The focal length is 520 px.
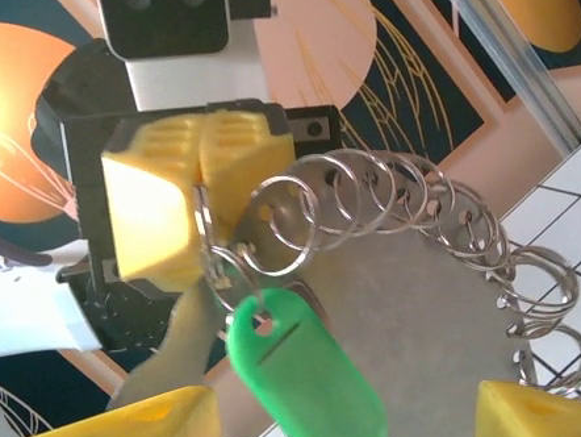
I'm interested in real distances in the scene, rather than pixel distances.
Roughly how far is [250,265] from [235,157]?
0.030 meters

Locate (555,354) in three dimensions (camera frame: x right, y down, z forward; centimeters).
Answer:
(25.3, 13.0, 47.4)

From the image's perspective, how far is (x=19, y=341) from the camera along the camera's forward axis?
0.329m

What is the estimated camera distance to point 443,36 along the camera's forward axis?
2.453ft

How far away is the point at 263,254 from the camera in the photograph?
11.7 cm

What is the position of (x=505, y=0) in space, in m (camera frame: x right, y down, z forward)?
(0.299, -0.303, 0.697)

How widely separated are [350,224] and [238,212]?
28 mm

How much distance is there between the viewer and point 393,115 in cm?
76.5

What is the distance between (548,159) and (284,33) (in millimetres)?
455

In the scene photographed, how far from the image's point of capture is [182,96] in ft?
0.649

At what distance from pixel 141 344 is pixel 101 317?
2.7cm

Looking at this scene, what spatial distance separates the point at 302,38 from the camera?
2.410ft

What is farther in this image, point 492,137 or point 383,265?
point 492,137

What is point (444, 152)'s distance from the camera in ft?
2.563

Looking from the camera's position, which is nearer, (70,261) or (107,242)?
(107,242)

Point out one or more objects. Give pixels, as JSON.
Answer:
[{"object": "green-headed key", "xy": [306, 391]}]

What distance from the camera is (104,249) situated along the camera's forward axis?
20.0cm

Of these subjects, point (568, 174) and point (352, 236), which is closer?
point (352, 236)
